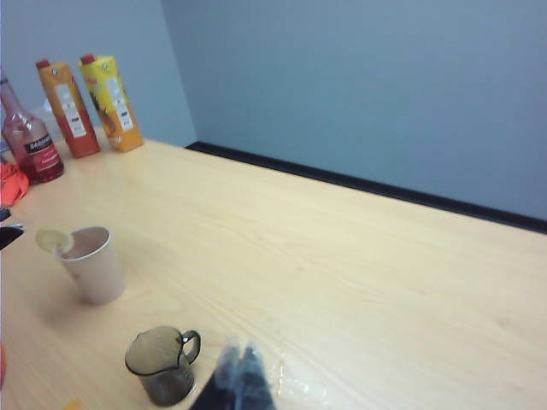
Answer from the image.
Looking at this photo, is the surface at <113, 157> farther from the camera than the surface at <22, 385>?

yes

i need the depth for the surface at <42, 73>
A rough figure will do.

36 inches

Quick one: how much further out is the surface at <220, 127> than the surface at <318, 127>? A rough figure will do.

21 inches

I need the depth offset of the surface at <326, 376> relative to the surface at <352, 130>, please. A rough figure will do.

-61 inches

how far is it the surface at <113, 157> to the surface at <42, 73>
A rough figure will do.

10 inches

